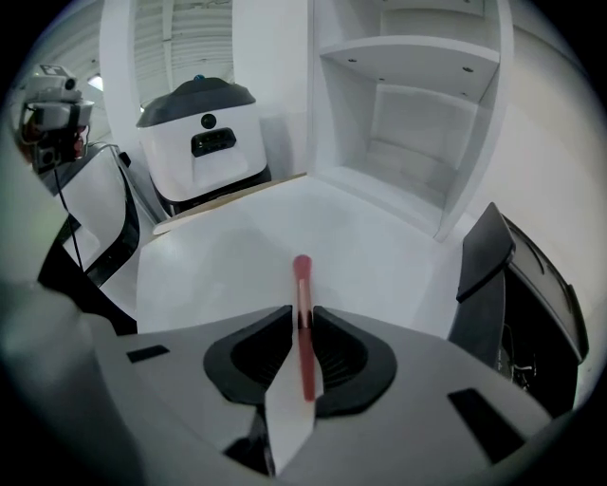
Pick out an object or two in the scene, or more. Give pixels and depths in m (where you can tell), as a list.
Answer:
- stick (302,275): 0.128 m
- box (505,285)

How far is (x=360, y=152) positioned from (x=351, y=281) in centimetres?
39.0

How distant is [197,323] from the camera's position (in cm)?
9.8

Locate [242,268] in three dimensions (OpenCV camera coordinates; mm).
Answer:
(-65, 30, 142)

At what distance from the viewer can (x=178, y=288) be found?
12.0cm

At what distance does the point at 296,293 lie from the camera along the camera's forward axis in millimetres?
124

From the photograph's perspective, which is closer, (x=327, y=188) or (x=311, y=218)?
(x=311, y=218)

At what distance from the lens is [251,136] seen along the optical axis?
0.501m

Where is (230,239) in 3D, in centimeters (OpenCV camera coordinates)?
(-9.4, 0.0, 17.1)

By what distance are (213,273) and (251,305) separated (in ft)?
0.190

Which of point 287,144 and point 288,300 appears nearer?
point 288,300

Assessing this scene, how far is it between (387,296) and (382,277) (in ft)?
0.068

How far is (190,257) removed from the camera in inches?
5.87

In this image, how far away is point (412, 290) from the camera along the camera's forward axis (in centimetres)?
11.9

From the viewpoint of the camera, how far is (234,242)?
167 mm

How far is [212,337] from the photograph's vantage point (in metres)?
0.101

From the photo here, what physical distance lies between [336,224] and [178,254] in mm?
215

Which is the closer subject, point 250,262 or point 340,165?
point 250,262
